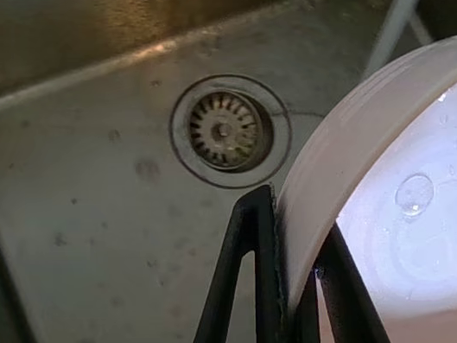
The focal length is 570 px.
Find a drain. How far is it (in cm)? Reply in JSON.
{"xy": [228, 127], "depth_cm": 53.3}
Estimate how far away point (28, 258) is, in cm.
47.7
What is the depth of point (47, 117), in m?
0.502
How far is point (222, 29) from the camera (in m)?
0.529
